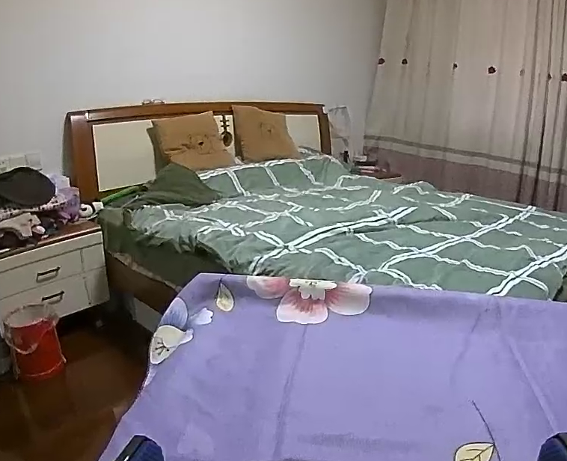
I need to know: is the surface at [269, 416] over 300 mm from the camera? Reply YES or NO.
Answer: YES
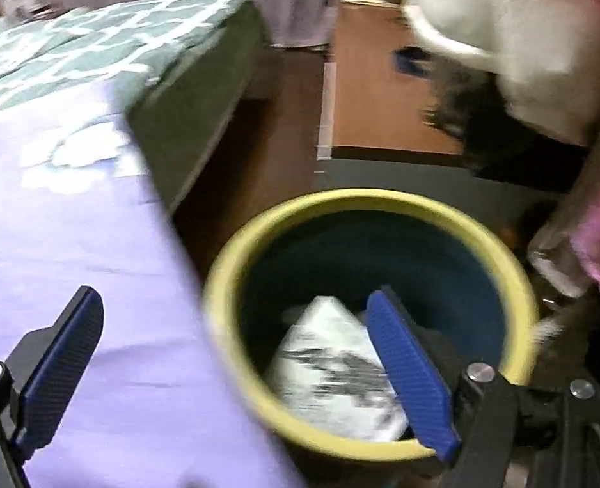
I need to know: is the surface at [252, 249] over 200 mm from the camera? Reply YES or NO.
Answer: YES
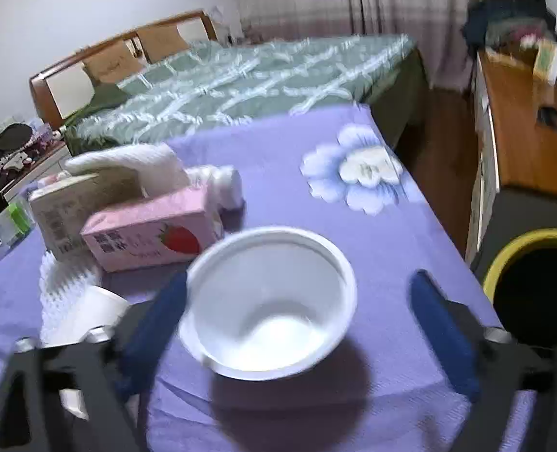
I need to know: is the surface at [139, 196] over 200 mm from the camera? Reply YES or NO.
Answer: YES
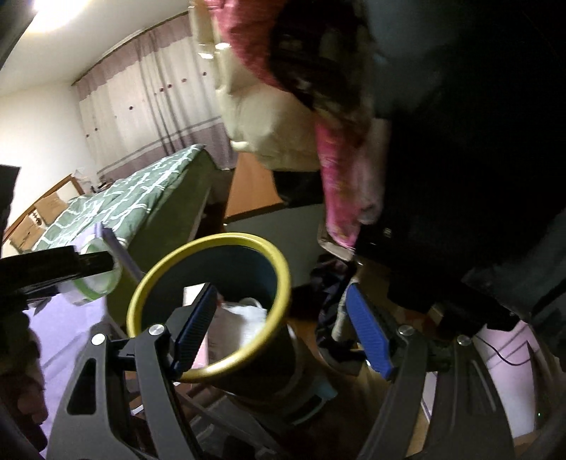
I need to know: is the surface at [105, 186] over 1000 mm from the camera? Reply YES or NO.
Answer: YES
